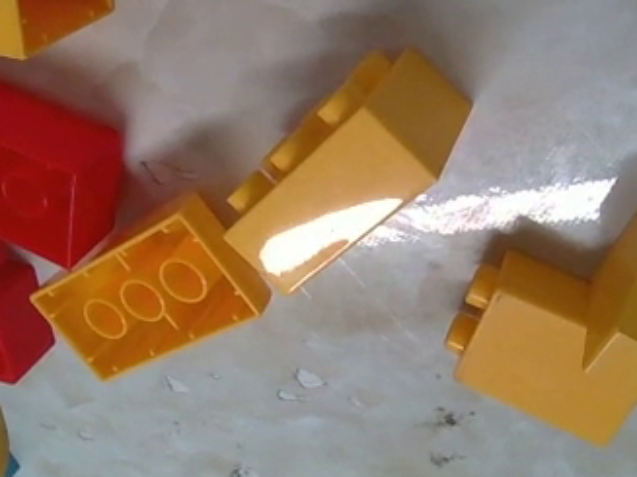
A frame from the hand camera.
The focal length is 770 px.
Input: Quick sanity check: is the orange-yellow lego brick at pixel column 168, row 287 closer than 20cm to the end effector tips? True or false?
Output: True
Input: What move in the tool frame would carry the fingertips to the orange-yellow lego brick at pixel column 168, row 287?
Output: 5.1cm left / 4.5cm down / 8.3cm forward
